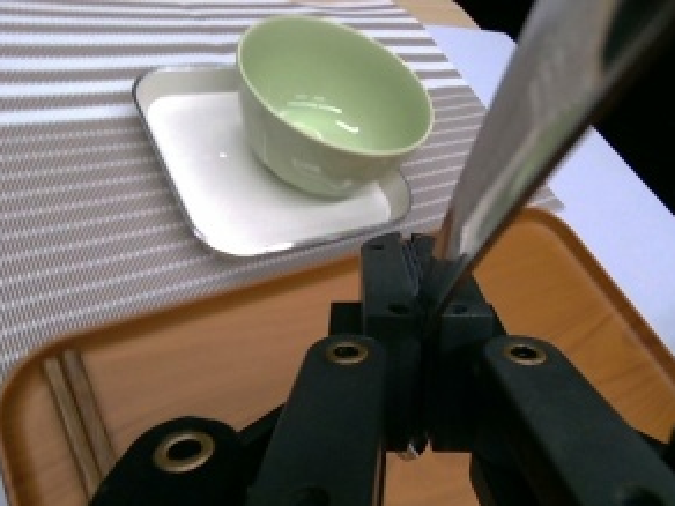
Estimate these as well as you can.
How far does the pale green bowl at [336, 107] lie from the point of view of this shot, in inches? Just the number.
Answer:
13.9
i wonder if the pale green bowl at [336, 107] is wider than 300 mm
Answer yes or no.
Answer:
No
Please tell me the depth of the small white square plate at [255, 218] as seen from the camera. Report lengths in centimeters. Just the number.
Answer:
29.9
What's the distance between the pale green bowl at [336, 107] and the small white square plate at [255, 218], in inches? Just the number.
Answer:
4.3
